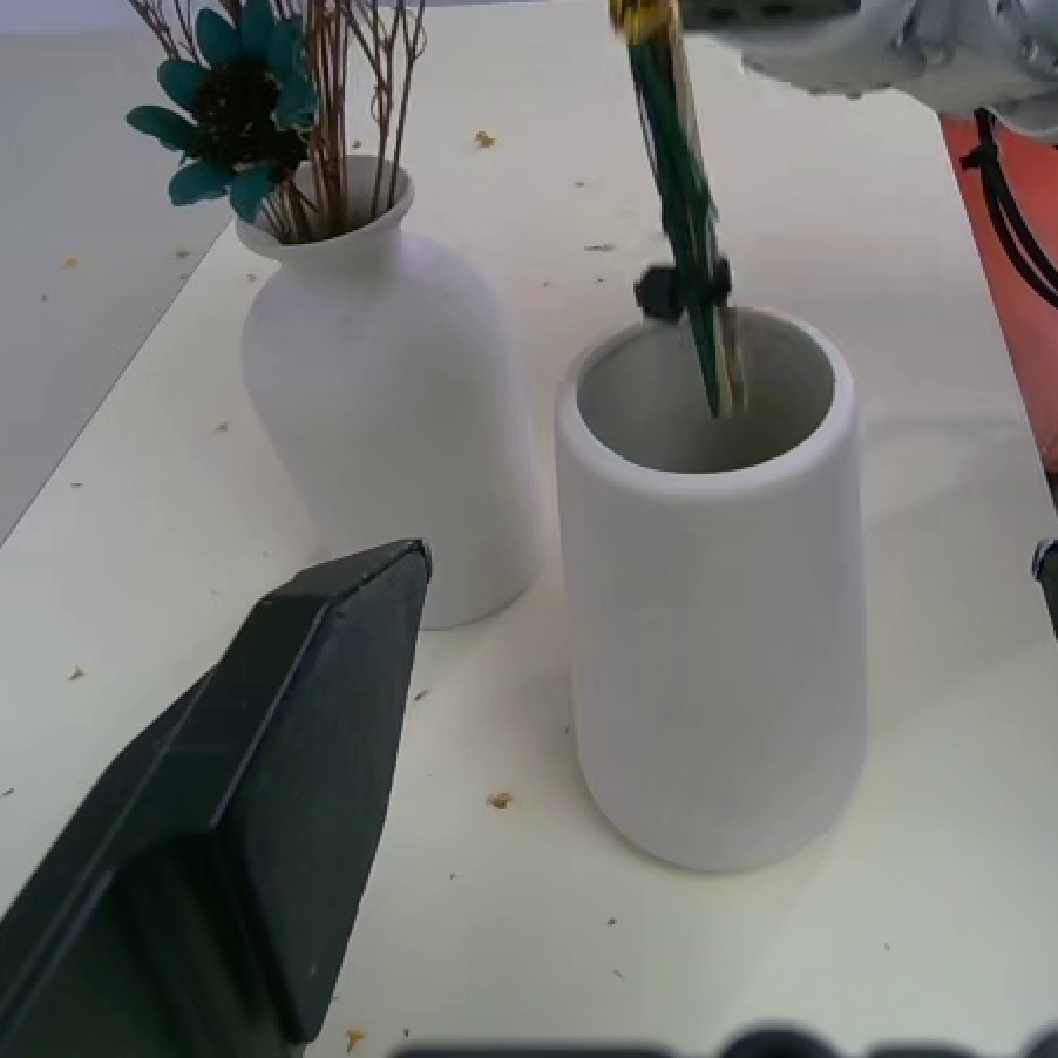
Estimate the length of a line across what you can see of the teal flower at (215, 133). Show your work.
Actual size ≈ 4.6 cm
Edge pixels: (170, 196), (299, 21)
Apparent size = √((299 - 170)² + (196 - 21)²) = 217 px
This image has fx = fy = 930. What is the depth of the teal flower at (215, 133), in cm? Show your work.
Distance from the camera = focal length · actual size / apparent size = 930 · 4.6 / 217 = 19.7 cm
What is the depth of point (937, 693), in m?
0.260
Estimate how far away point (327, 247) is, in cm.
21.3
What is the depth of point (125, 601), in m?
0.311
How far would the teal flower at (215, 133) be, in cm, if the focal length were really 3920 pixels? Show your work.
Distance from the camera = focal length · actual size / apparent size = 3920 · 4.6 / 217 = 83.1 cm
